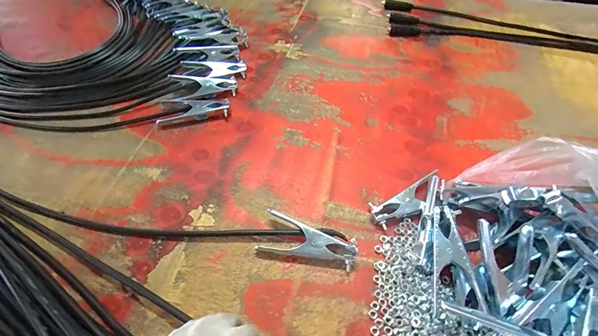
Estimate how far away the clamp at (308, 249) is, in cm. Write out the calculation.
Edge pixels: (267, 209), (349, 272)
Actual span ≈ 14.2 cm
Span in pixels = √((349 − 267)² + (272 − 209)²) = 103 px
Focal length ≈ 290 px
Depth = focal length × actual span ÷ span in pixels = 290 × 14.2 ÷ 103 = 40.0 cm
